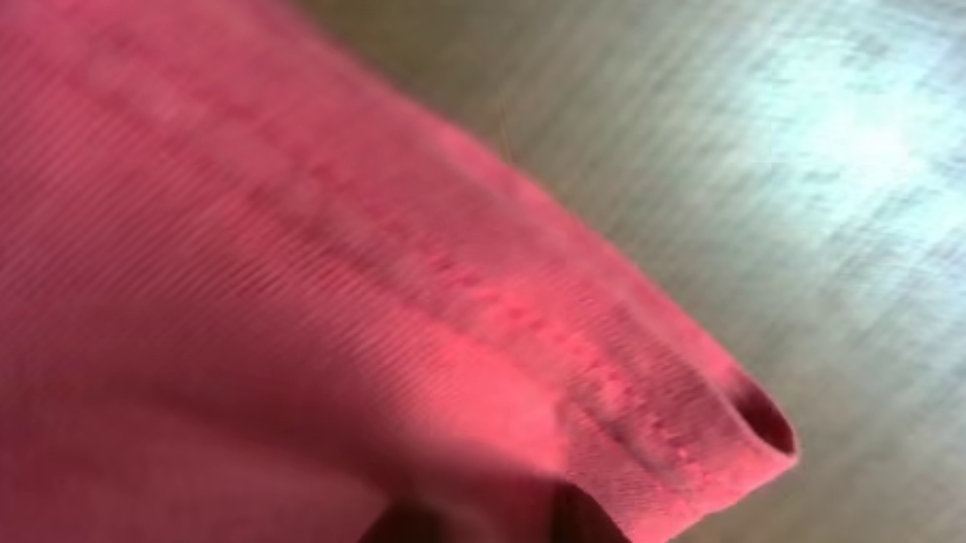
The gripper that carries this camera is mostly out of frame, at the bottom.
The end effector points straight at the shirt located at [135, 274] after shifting 0.039 m to the left and 0.039 m up.
